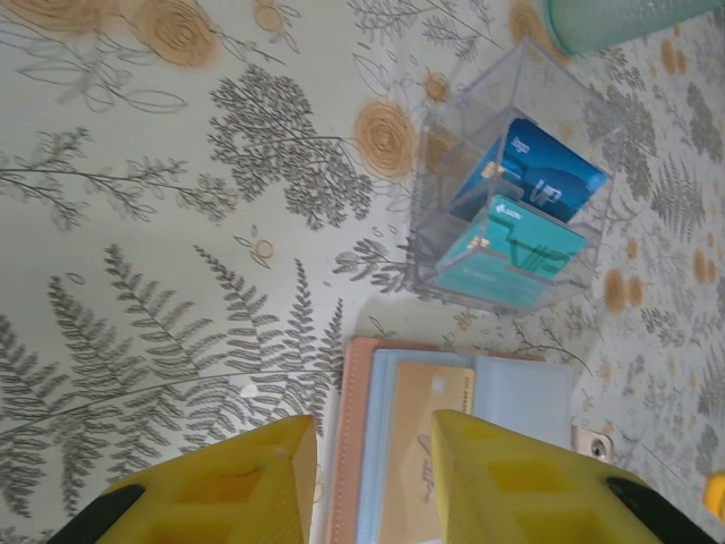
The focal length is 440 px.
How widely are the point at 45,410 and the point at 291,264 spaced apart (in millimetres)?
100

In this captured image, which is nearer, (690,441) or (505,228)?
(505,228)

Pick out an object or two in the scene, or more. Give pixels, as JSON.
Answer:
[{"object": "clear plastic box", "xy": [487, 108]}]

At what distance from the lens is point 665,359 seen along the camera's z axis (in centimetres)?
42.9

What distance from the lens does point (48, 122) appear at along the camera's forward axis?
14.3 centimetres

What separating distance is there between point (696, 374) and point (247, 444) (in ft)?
1.832

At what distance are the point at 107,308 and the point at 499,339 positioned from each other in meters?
0.215

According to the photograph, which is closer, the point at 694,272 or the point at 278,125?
the point at 278,125

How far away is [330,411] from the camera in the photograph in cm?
19.9

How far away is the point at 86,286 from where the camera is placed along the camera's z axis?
0.146 metres

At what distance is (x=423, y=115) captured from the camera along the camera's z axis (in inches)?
9.74

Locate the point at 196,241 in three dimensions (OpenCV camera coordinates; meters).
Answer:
(-0.065, -0.012, 0.169)

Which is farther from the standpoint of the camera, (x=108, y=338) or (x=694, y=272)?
(x=694, y=272)

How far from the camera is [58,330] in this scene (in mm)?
141

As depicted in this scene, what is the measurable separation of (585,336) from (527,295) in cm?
11.8

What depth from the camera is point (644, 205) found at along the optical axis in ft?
1.385

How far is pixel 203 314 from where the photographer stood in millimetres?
169

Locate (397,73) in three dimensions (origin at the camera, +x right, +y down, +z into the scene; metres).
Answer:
(0.017, -0.108, 0.237)
